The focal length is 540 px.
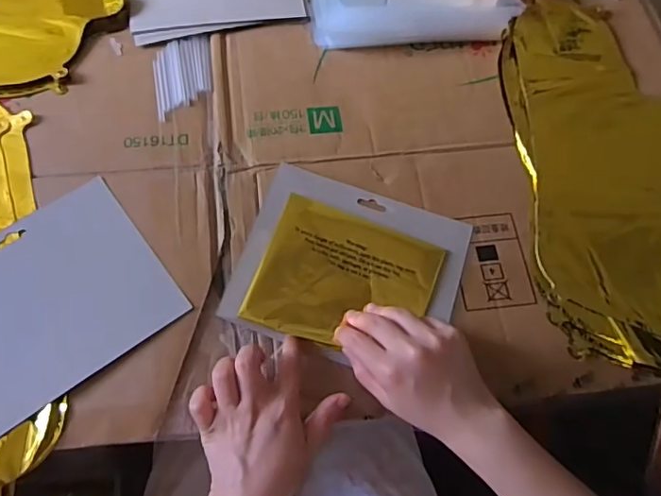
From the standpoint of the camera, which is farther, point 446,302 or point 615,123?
point 615,123

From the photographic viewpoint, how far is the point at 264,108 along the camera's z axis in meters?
0.56

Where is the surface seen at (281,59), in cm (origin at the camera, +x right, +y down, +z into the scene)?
(-5.4, -20.7, 59.5)

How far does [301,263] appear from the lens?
48.9 cm

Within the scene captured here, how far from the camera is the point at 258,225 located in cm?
50.7

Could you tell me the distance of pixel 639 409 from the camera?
76.4cm

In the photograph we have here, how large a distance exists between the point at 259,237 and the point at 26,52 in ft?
1.10

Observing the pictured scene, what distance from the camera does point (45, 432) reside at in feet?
1.39

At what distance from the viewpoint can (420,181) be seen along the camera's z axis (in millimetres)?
545

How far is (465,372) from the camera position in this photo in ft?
1.37

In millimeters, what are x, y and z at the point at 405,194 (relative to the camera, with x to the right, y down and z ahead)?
(72, -53, 539)

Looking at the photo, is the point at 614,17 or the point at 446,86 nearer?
the point at 446,86

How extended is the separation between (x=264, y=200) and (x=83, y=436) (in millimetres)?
256

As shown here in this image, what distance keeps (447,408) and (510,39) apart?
16.74 inches

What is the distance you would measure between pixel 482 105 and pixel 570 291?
8.40 inches

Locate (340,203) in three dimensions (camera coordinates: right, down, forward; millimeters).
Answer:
(9, -42, 522)

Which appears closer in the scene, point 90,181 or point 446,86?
point 90,181

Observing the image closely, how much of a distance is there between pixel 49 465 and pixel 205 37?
2.502ft

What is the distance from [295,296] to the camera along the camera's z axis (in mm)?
472

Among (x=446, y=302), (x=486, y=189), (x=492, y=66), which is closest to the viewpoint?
(x=446, y=302)

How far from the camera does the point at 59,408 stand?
0.43 metres

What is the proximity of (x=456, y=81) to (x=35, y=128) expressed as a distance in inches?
17.52

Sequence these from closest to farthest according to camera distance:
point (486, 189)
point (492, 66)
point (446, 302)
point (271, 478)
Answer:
point (271, 478)
point (446, 302)
point (486, 189)
point (492, 66)
